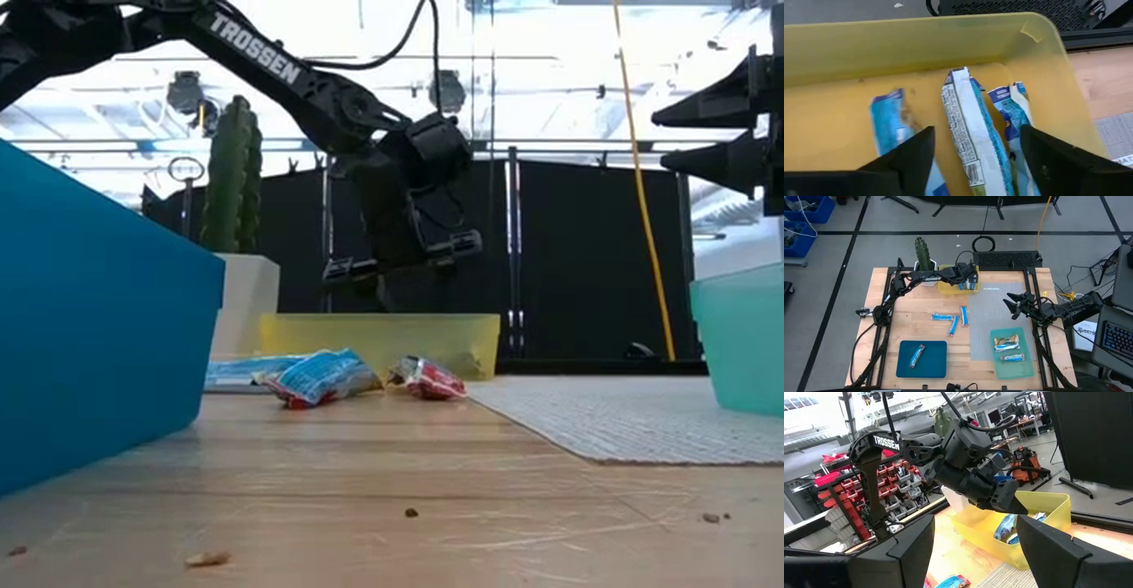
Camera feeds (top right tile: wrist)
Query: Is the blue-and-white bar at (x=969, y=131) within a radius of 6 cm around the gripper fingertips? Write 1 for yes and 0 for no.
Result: 1
